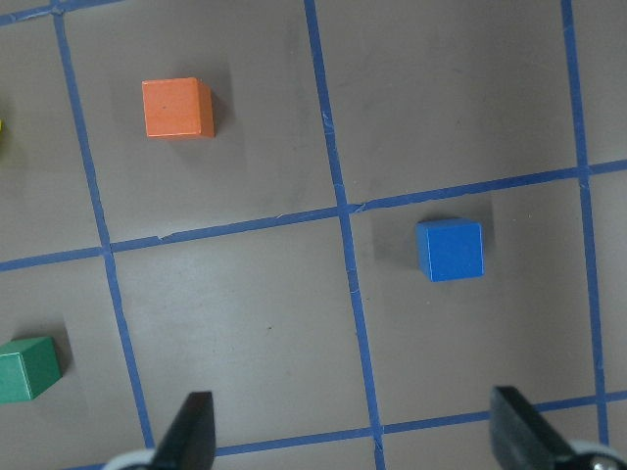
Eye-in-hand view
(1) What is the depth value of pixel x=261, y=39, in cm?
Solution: Roughly 43.4 cm
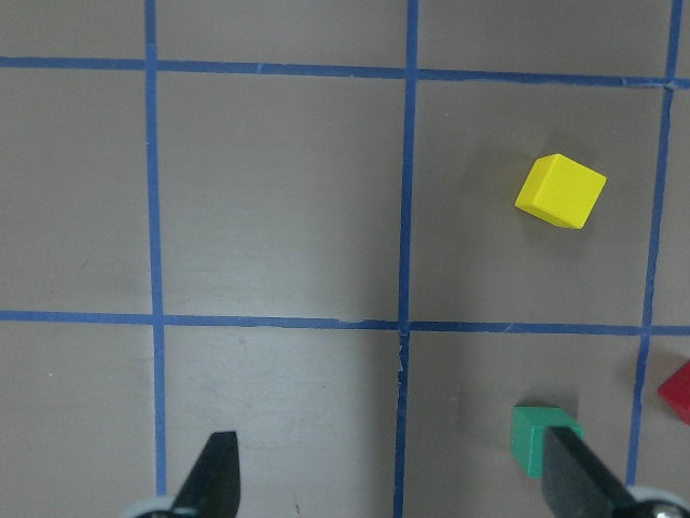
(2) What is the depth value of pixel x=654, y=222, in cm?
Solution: Roughly 48.6 cm
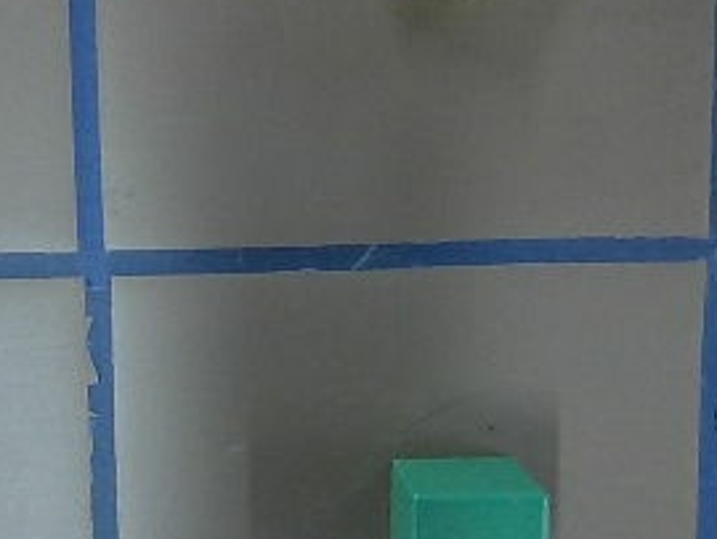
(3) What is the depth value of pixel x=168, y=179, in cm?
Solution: Roughly 46.3 cm
